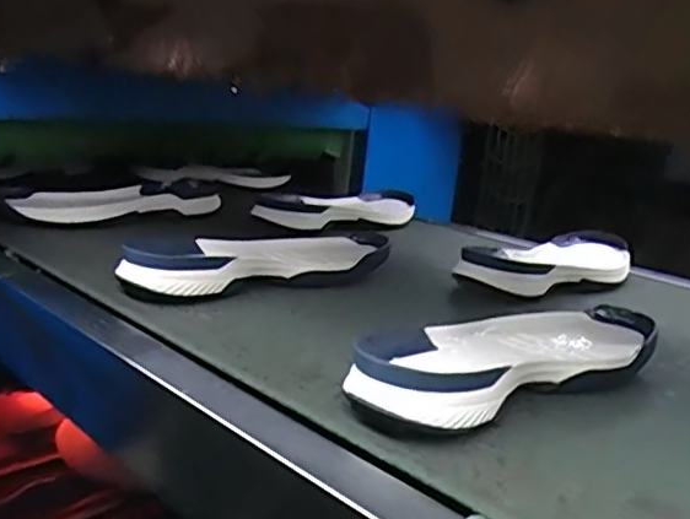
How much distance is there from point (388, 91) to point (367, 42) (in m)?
0.02

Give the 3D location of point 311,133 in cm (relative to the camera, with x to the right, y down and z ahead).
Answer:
(-6.4, -24.1, 138.2)

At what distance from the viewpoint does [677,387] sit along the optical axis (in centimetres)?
64.2

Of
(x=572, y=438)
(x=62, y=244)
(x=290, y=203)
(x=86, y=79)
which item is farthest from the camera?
(x=290, y=203)

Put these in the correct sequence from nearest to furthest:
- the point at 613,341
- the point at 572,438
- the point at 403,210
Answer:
the point at 572,438 < the point at 613,341 < the point at 403,210

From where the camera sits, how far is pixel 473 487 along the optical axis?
0.44m

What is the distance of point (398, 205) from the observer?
1.29 metres

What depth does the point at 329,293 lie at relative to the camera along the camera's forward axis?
32.16 inches

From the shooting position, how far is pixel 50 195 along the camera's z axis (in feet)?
3.53

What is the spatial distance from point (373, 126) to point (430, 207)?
23.1cm

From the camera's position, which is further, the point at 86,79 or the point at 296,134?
the point at 296,134

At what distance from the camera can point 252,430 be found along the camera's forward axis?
1.550ft

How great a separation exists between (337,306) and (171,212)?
1.390ft

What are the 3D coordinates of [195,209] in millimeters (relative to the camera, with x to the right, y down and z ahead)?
(-234, -79, 1135)

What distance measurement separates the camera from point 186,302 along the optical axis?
0.72 metres

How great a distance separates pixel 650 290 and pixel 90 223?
77.1cm

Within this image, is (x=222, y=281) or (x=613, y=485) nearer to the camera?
(x=613, y=485)

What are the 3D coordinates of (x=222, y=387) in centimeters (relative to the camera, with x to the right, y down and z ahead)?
(-9.1, 9.5, 53.7)

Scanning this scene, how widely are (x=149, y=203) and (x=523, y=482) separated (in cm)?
78.8

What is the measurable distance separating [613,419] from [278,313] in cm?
33.3

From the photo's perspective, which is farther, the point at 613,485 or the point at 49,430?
the point at 49,430

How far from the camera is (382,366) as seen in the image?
18.79 inches

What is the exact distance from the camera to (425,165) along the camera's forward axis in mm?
1511
